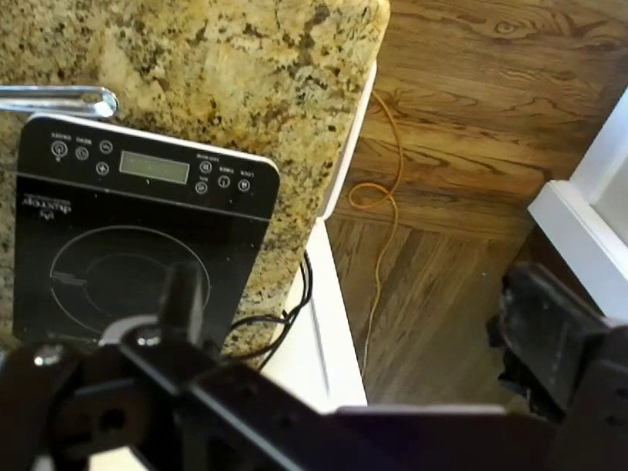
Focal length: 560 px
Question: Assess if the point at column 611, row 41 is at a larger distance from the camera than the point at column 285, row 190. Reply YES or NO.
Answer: YES

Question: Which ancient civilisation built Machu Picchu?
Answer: Machu Picchu was built by the Inca.

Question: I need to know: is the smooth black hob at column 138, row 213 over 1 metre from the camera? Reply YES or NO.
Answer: NO

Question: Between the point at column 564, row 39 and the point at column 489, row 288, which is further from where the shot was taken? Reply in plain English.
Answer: The point at column 489, row 288 is deeper.

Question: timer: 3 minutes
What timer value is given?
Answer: 3 minutes

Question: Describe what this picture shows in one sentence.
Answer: A black portable cooktop sits on a speckled stone counter beside a wooden floor with an orange cord on it, with dark gripper parts along the bottom edge.

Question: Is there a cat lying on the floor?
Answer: No, there is no cat on the floor.

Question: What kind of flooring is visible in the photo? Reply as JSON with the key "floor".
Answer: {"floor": "wood"}

